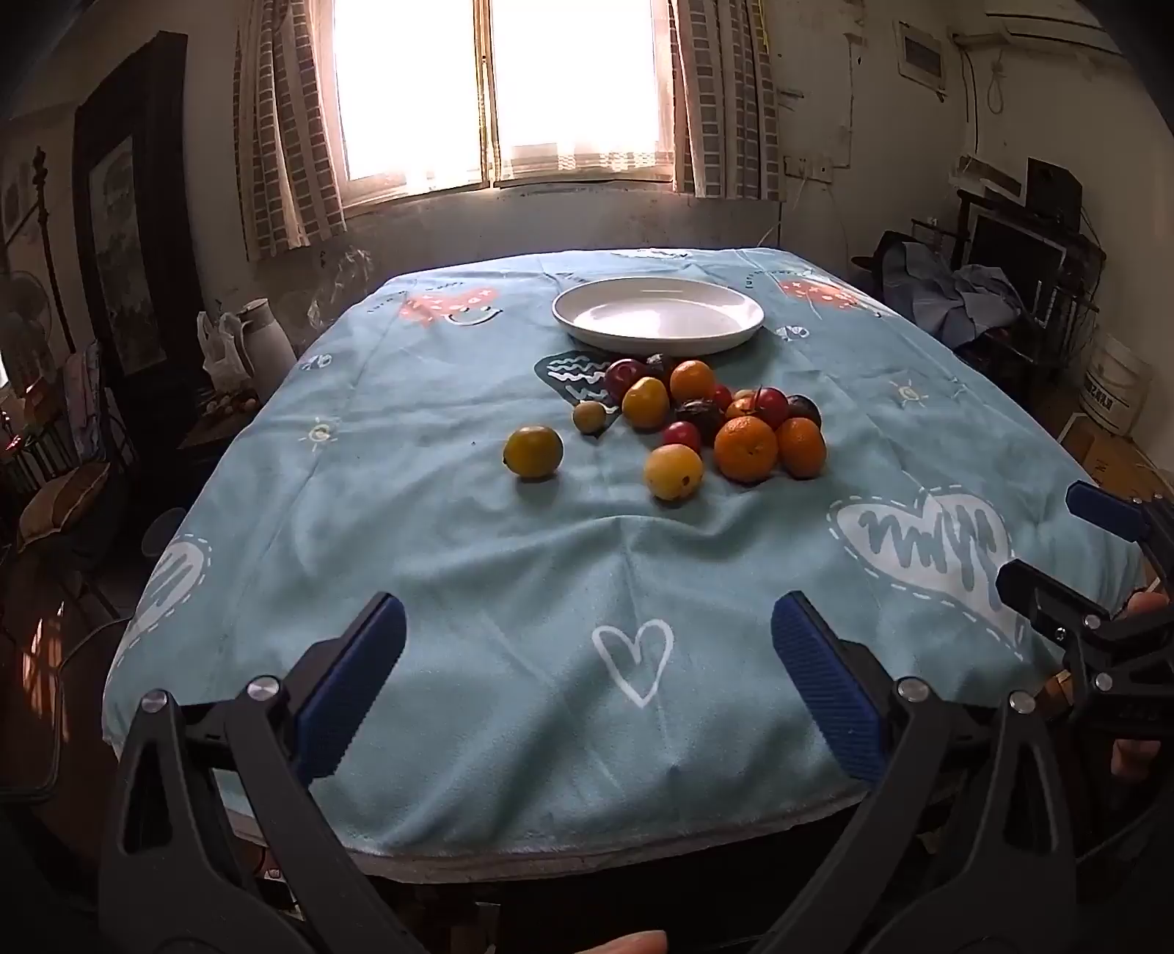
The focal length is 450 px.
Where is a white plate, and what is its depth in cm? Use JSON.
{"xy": [642, 316], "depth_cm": 53.9}
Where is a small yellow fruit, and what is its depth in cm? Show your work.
Position in the image: (532, 452)
Endpoints: (503, 452), (563, 452)
Span in the image = 563 - 503 = 60 px
Physical span ≈ 4.1 cm
Depth = focal length · physical span / span in the image = 450 · 4.1 / 60 = 30.7 cm
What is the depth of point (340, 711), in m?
0.069
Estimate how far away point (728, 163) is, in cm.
95.8
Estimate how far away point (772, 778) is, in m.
0.139
